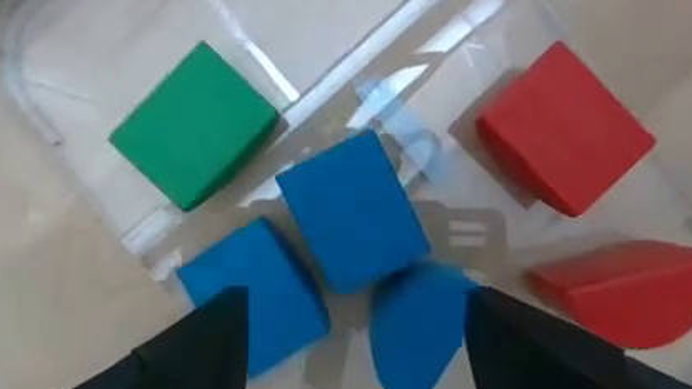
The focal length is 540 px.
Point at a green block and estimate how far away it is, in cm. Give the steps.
Location: (195, 129)
Opposite edges: (148, 179), (244, 79)
Size in pixels = sqrt((244 - 148)**2 + (179 - 79)**2) = 139 px
Physical size ~ 4.0 cm
Depth = focal length * physical size / size in pixels = 540 * 4.0 / 139 = 15.5 cm
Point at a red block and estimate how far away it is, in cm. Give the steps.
Location: (562, 136)
Opposite edges: (512, 83), (611, 186)
Size in pixels = sqrt((611 - 512)**2 + (186 - 83)**2) = 143 px
Physical size ~ 3.9 cm
Depth = focal length * physical size / size in pixels = 540 * 3.9 / 143 = 14.7 cm
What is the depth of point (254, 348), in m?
0.157
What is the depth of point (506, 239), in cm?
17.4
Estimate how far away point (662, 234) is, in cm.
17.0
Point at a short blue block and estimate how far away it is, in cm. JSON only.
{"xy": [422, 298], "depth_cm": 14.1}
